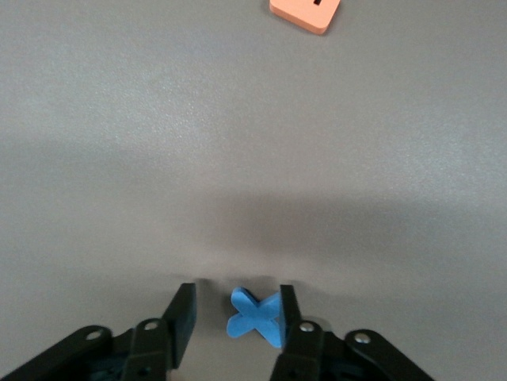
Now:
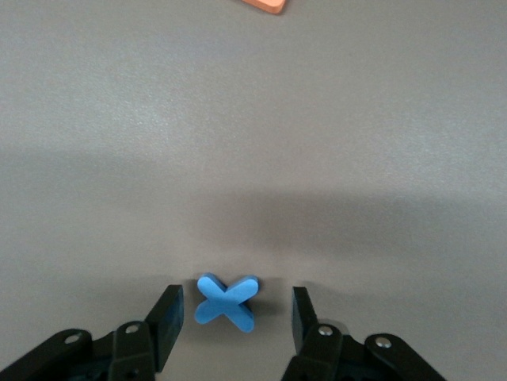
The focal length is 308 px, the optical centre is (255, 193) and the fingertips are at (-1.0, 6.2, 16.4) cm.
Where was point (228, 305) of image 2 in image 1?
[260, 320]
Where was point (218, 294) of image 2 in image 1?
[251, 309]
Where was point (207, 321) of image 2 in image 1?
[239, 335]
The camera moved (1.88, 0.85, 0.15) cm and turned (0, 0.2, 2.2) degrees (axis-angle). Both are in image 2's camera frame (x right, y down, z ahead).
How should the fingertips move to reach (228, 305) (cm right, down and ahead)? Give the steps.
In image 1: (260, 320)
Lens distortion: small
Without the rotation = (260, 320) rotated by (0, -0.2, -2.2) degrees = (264, 320)
Disparity in x = 264 - 228 = 36 px
Pixels from centre = 264 - 255 = 9 px
Depth = (focal length * move right - pixels from centre * move ahead) / disparity = (308 * 1.88 - 9 * 0.15) / 36 = (579.04 - 1.35) / 36 = 577.69 / 36 = 16.0 cm
Right of the camera = (x - centre x) * depth / focal length = (228 - 255) * 16.0 / 308 = -1.4 cm
Down from the camera = (y - centre y) * depth / focal length = (305 - 193) * 16.0 / 308 = 5.8 cm
From the fingertips = (right, down, depth) - fingertips = (-1.4, 5.8, 16.0) - (-1.0, 6.2, 16.4) = (-0.4, -0.4, -0.4) cm
Between the fingers? yes
